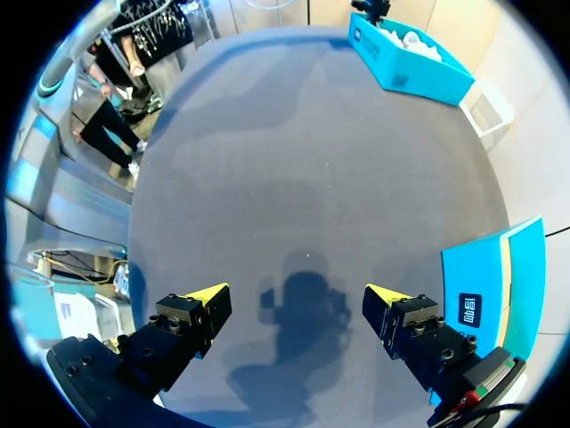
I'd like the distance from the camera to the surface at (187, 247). 0.287 meters
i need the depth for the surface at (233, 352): 0.241 meters
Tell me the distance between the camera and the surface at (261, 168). 0.316 meters
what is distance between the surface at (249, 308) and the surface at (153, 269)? 0.213 meters
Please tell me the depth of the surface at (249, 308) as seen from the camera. 0.261 meters
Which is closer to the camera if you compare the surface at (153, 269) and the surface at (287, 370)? the surface at (287, 370)
